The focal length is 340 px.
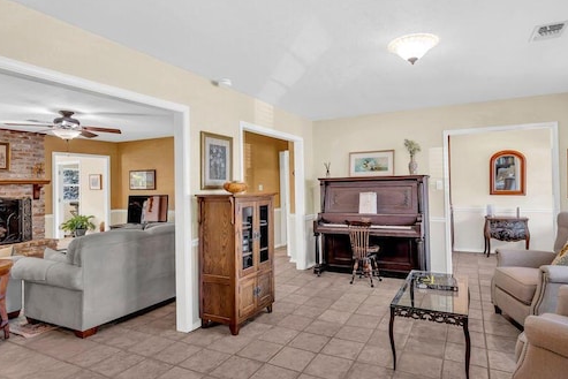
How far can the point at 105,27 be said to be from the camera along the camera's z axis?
2429mm

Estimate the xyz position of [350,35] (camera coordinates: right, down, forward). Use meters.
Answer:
(0.51, -1.17, 2.50)

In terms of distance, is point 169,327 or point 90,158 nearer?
point 169,327

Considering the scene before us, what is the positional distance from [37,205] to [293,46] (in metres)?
6.14

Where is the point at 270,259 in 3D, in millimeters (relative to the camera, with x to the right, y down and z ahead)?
(-143, 766, 3705)

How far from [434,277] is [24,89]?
187 inches

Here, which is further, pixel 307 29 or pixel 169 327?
pixel 169 327

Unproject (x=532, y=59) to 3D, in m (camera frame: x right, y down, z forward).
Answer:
(2.31, -1.21, 2.96)

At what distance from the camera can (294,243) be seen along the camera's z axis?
620cm

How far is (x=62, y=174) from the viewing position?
8.49m

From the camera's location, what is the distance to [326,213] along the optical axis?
5330 millimetres

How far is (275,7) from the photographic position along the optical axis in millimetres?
2113

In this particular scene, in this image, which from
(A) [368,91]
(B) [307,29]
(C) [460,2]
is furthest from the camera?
(A) [368,91]

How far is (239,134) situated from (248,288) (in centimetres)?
177

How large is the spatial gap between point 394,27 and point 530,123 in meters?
3.14

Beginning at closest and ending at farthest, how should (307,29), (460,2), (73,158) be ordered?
(460,2) → (307,29) → (73,158)

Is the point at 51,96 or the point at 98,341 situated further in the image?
the point at 51,96

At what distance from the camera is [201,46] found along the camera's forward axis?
2756 mm

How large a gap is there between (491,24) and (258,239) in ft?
8.94

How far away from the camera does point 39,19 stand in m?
2.25

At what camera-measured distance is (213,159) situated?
11.9 feet

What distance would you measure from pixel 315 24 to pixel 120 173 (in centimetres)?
702

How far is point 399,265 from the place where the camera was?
486 cm
